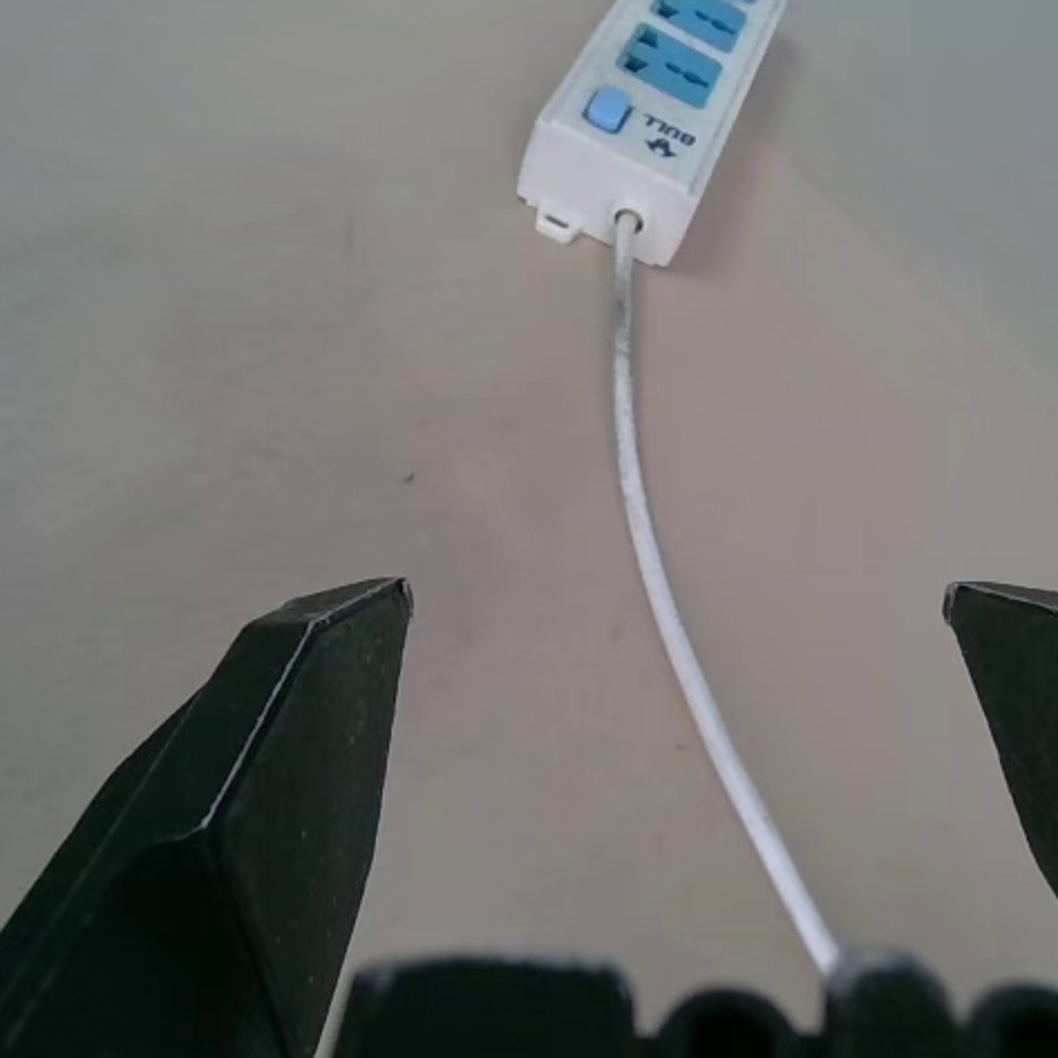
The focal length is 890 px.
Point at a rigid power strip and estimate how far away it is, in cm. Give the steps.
Pixel: (631, 135)
Endpoints: (573, 67), (726, 135)
Size in pixels = √((726 - 573)² + (135 - 67)²) = 167 px
Actual size ≈ 5.5 cm
Depth = focal length × actual size / size in pixels = 890 × 5.5 / 167 = 29.3 cm
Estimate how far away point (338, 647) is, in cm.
8.0
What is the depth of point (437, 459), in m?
0.250
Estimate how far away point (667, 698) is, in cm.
24.0
